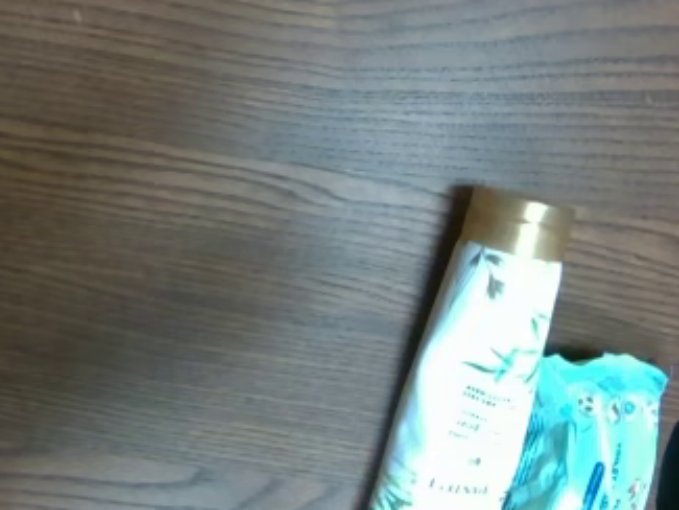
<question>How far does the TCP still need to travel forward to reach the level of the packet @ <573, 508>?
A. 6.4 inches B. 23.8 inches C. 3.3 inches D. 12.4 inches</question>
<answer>A.</answer>
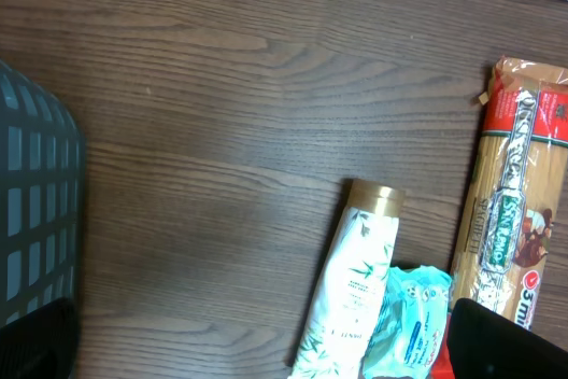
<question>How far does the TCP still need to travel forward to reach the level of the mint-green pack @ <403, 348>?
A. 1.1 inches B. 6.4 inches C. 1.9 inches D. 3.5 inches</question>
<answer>B.</answer>
